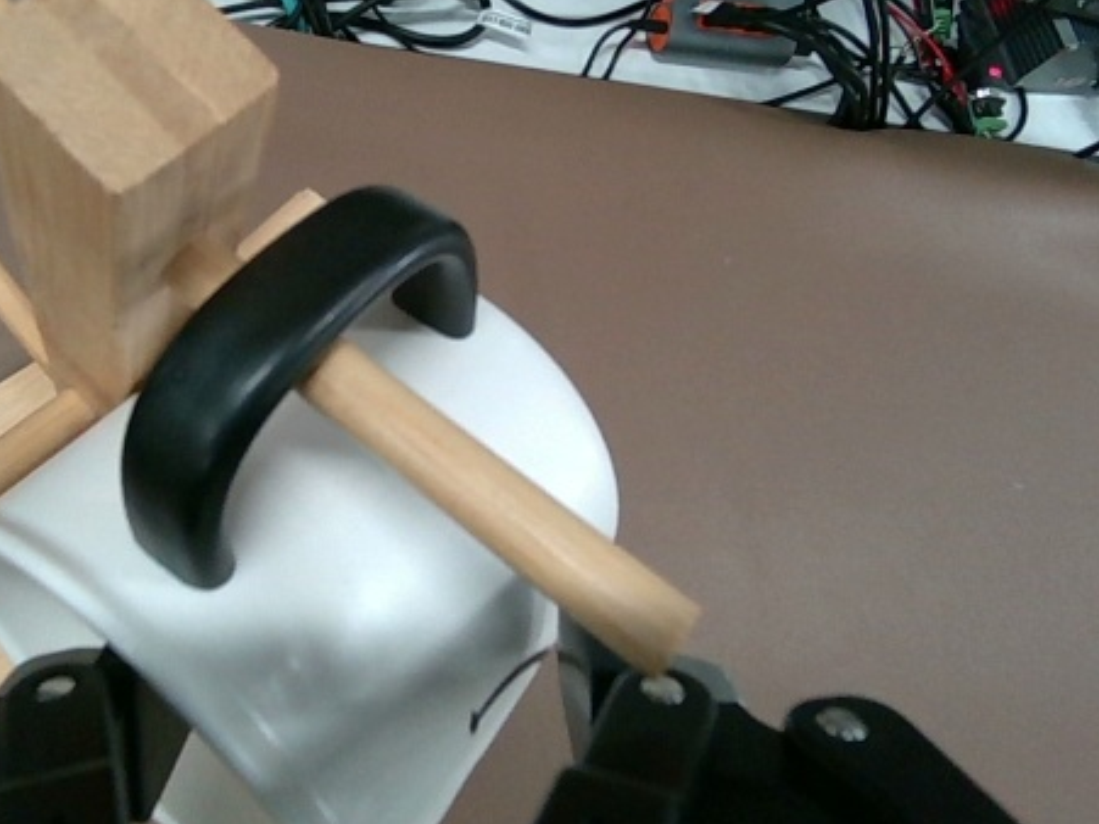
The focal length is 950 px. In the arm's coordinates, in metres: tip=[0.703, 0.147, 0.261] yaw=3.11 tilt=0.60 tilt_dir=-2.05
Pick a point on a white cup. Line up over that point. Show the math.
White cup: pixel (364, 652)
Going straight down, the gripper lands at: (384, 630)
Gap right in the picture ≈ -0.011 m
Gap up in the picture ≈ -0.005 m
Picture right, in the arm's axes = (cos(yaw), sin(yaw)) = (cos(3.11), sin(3.11)) = (-1.000, 0.032)
Picture up, in the arm's axes = (-sin(yaw), cos(yaw)) = (-0.032, -1.000)
Move = gap right × picture right + gap up × picture up = -0.011 × (-1.000, 0.032) + (-0.005) × (-0.032, -1.000) = (0.011, 0.005) m
New position = tip + move = (0.703, 0.147) + (0.011, 0.005) = (0.714, 0.152) m
Distance to move = √(0.011² + 0.005²) = 0.012 m
Lined up already (within 0.02 m)? 0.012 < 0.02, so yes
